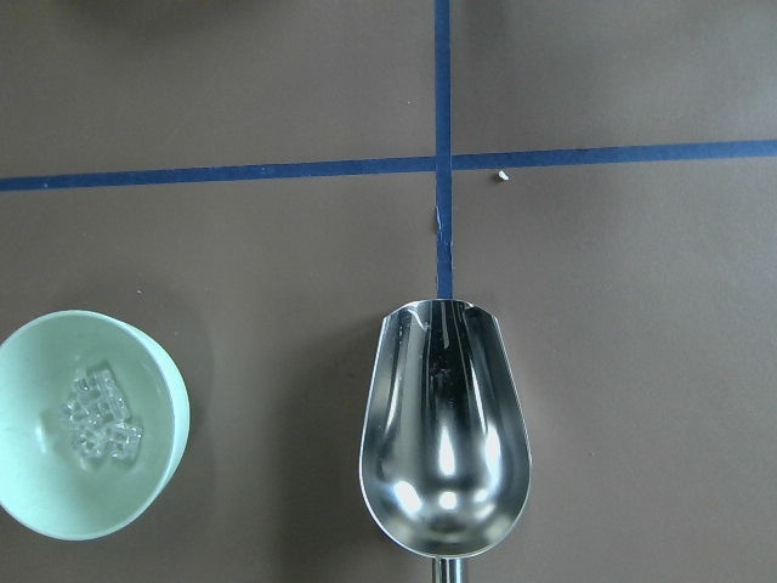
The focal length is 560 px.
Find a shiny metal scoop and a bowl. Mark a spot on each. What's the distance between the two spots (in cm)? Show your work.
Shiny metal scoop: at (443, 450), depth ≈ 32.9 cm
Bowl: at (32, 485), depth ≈ 36.2 cm
Gap in the image plane ≈ 26.5 cm
Depth gap = 36.2 - 32.9 = 3.3 cm
Total distance = √(gap in the image plane² + depth gap²) = √(26.5² + 3.3²) = 26.7 cm
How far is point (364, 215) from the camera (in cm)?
37.4
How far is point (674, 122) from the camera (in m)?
0.350
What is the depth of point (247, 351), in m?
0.381
